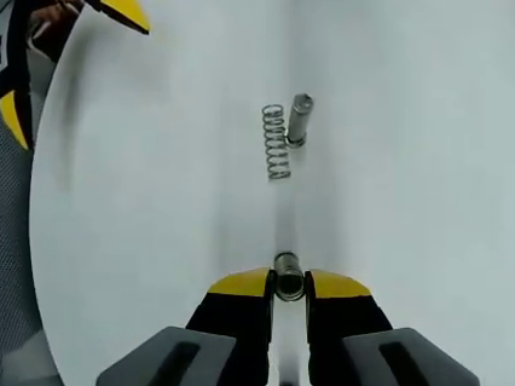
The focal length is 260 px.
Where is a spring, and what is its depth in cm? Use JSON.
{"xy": [278, 167], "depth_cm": 18.5}
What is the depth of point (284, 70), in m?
0.204
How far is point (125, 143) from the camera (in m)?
0.185
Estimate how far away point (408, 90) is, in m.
0.206
